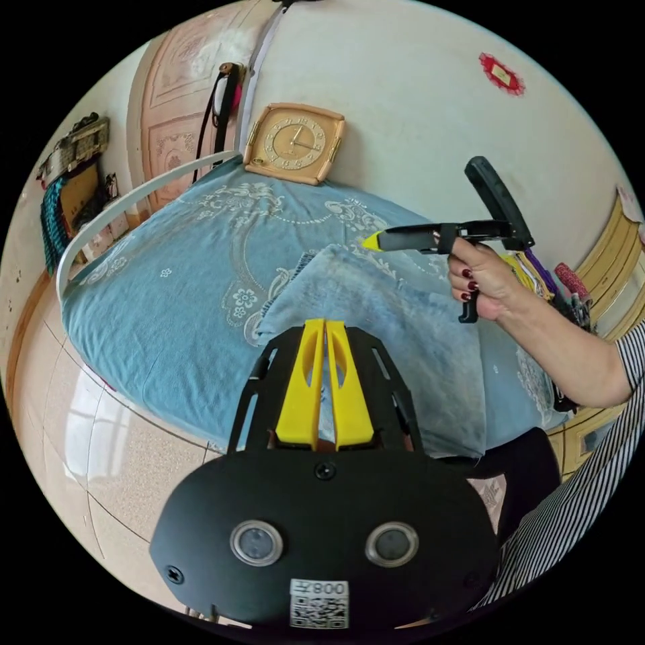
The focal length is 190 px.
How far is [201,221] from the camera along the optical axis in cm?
39.4

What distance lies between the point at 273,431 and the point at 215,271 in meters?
0.361

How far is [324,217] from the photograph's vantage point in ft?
1.784

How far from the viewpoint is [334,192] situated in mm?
696

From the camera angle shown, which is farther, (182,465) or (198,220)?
(182,465)

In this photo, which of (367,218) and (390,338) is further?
(367,218)

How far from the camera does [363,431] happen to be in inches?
2.49

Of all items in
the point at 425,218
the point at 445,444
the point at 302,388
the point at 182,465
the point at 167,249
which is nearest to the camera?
the point at 302,388

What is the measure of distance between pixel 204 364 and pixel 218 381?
0.034 m

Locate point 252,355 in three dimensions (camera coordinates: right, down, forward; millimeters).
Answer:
(-107, 38, 261)

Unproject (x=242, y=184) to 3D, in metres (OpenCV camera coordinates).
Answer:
(-0.326, -0.561, 0.564)

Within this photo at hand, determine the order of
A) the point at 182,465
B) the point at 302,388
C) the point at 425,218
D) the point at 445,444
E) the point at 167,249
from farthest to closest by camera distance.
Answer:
the point at 425,218 > the point at 182,465 > the point at 167,249 > the point at 445,444 > the point at 302,388

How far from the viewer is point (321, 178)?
0.664m

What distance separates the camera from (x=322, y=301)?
26.7 centimetres

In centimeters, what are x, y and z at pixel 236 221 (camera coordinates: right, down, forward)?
(-24.1, -28.8, 42.5)

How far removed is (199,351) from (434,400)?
361mm

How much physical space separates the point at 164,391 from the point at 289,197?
677 millimetres

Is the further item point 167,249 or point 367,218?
point 367,218

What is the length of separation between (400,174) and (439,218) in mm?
332

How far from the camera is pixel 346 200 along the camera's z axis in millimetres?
673

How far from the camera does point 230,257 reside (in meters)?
0.352

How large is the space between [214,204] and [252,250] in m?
0.292

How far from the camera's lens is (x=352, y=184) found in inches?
31.43
